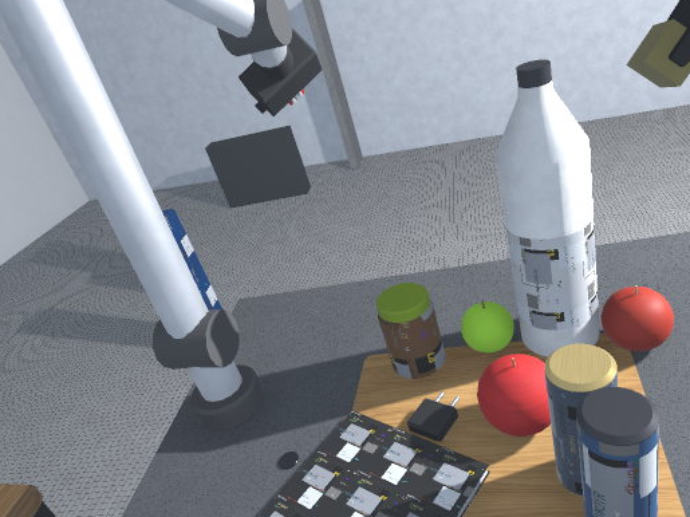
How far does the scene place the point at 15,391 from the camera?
92.17 inches

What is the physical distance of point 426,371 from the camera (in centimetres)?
63.9

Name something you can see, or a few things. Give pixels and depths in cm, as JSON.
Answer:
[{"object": "charger", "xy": [433, 418], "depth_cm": 57.3}, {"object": "bottle", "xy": [548, 216], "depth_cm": 52.9}]

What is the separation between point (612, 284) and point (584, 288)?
0.505 feet

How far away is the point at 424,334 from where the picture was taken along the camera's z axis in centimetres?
61.6

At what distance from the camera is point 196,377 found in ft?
2.138

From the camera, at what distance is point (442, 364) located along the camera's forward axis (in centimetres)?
65.9

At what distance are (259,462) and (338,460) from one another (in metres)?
0.097

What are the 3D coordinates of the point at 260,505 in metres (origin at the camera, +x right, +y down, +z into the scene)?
(-0.083, 0.247, 0.561)

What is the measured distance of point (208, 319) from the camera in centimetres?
62.0

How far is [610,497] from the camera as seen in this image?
385mm

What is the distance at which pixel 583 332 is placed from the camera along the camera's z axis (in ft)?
1.962

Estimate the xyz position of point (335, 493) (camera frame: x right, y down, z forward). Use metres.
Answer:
(-0.008, 0.226, 0.534)
